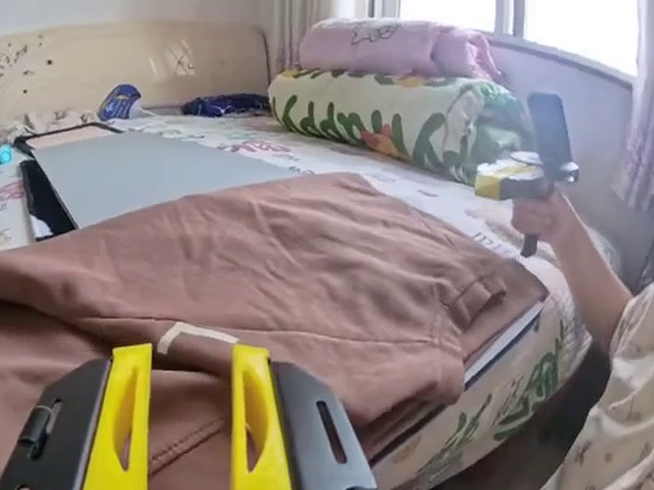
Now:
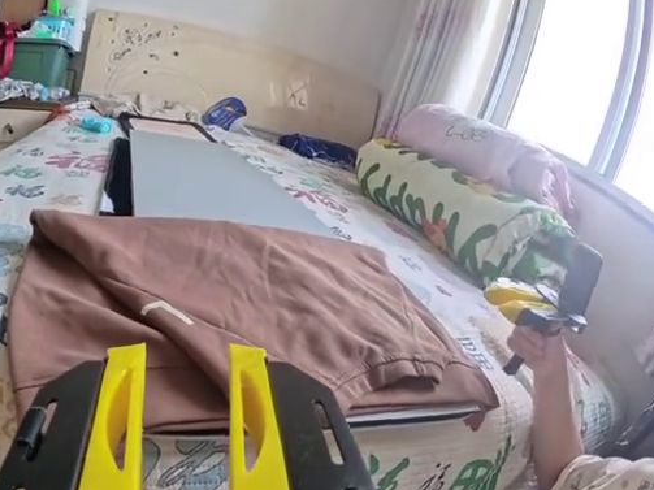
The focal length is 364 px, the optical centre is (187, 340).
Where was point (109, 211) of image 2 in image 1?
[47, 234]
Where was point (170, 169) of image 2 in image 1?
[93, 170]
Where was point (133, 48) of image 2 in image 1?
[5, 72]
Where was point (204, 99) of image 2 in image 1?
[94, 96]
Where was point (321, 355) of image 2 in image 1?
[398, 314]
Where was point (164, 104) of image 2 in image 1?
[55, 115]
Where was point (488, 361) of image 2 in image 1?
[511, 250]
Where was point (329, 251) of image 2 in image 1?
[313, 189]
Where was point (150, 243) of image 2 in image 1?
[116, 253]
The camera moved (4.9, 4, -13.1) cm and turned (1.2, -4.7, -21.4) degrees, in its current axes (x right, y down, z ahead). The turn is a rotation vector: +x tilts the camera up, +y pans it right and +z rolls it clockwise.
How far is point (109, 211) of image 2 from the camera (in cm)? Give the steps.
In image 1: (47, 234)
Lens distortion: too large to triangulate
Depth ~ 69.3 cm
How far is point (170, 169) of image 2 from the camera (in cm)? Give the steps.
In image 1: (93, 170)
Lens distortion: too large to triangulate
Depth ~ 104.8 cm
